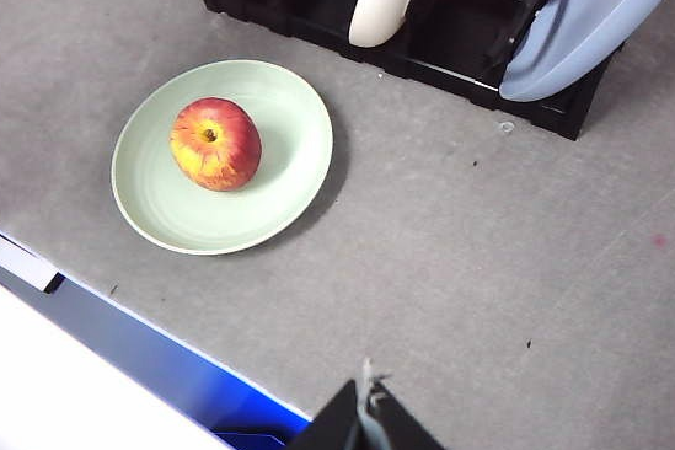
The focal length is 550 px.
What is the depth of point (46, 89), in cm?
56.5
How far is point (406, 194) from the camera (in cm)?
47.7
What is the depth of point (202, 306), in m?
0.462
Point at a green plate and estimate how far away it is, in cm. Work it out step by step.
Position in the image: (276, 154)
Opposite edges: (112, 157), (331, 157)
Span in the image = 331 - 112 = 219 px
Real span ≈ 19.5 cm
Distance from the camera = focal length × real span / span in the image = 550 × 19.5 / 219 = 49.0 cm
